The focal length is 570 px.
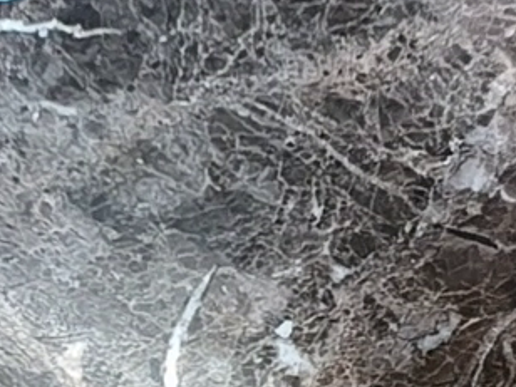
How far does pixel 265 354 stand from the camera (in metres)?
0.183

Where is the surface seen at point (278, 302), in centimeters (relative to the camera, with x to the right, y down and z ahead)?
(0.7, 3.5, 18.4)

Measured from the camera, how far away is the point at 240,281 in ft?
0.616

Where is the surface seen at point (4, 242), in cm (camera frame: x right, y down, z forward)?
(-9.9, 2.1, 21.0)

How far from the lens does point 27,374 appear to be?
0.658 feet

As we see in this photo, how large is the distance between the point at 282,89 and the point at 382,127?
0.036 metres

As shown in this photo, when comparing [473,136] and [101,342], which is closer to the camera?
[473,136]

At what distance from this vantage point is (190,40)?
0.202 m

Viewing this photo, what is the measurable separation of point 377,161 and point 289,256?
0.041m

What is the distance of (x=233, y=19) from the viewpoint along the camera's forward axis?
0.199 meters

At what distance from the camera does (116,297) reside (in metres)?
0.197

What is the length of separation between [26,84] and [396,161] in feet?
0.480

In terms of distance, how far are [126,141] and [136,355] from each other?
7.7cm

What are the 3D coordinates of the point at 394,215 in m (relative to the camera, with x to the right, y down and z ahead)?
(0.043, 0.007, 0.179)

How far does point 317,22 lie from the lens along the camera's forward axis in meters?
0.192

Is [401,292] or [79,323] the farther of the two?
[79,323]

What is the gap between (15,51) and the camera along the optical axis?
0.220 metres

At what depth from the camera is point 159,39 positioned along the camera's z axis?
20.5cm

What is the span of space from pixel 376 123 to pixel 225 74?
0.181 feet

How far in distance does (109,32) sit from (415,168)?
0.124m

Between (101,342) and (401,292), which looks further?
(101,342)
